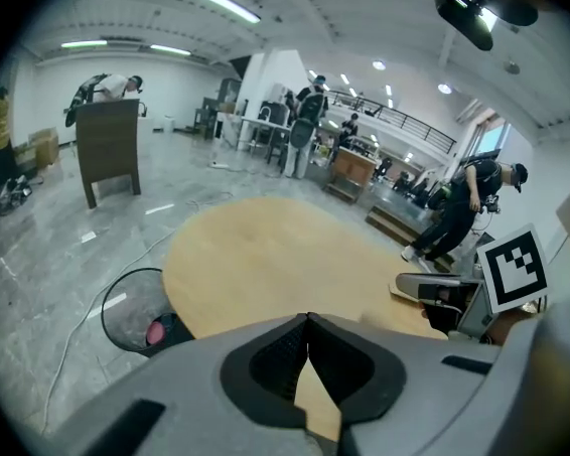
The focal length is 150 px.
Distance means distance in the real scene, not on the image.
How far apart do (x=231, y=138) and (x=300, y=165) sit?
2176 mm

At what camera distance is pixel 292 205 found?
48.9cm

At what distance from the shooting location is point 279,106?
311.5cm

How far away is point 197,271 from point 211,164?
2212 millimetres

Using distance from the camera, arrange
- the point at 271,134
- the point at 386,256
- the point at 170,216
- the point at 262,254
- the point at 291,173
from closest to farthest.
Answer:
1. the point at 262,254
2. the point at 386,256
3. the point at 170,216
4. the point at 291,173
5. the point at 271,134

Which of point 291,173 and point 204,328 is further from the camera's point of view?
point 291,173

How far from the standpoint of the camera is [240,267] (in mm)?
244

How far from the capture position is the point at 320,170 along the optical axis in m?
2.792

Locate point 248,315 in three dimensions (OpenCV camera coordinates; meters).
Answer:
(-0.050, 0.114, 0.181)

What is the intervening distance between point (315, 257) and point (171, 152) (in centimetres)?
306.1

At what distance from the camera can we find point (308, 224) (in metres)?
0.418

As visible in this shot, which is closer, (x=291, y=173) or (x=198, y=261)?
(x=198, y=261)

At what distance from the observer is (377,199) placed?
234.9 cm

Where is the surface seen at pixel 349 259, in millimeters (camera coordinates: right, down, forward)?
(155, 74, 340)

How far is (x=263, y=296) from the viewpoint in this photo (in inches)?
8.31

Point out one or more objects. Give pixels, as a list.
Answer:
- trash bin [124,308]

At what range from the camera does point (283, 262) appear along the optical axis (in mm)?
279

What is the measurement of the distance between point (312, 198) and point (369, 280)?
179.1 cm
